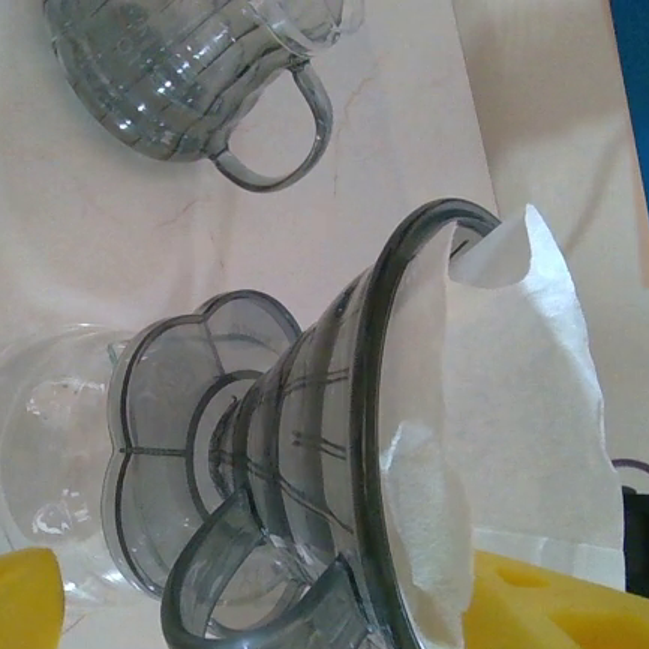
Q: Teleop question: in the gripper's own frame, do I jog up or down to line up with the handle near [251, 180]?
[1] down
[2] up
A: 2
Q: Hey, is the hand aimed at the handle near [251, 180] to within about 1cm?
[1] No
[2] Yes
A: 1
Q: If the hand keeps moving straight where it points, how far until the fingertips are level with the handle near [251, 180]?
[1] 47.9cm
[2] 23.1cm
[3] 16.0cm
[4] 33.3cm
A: 2
